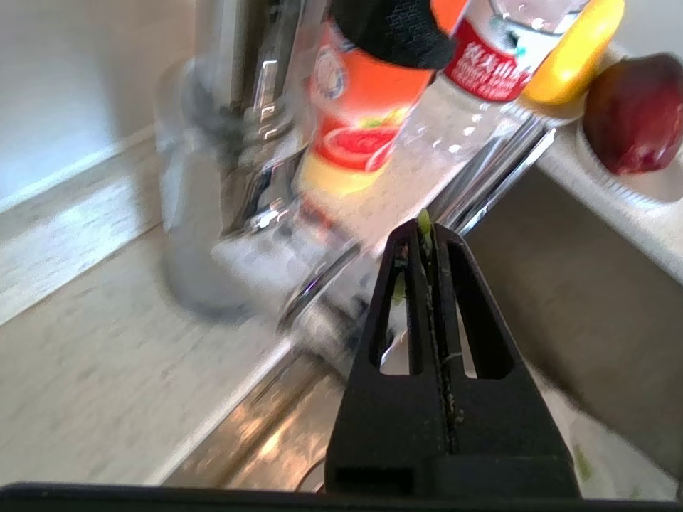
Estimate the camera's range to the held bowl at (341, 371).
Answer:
I can't tell, because I don't see any held bowl.
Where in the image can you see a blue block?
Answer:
I don't see the blue block anywhere in the frame.
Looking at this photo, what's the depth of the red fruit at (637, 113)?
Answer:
334mm
